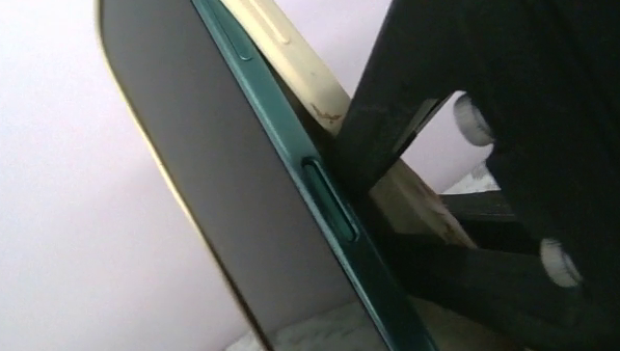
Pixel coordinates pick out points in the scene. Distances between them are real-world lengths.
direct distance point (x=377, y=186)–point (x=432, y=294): 1 in
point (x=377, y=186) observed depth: 3 in
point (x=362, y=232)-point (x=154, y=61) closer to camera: point (x=362, y=232)
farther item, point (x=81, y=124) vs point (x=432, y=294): point (x=81, y=124)
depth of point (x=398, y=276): 3 in
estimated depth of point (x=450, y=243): 3 in
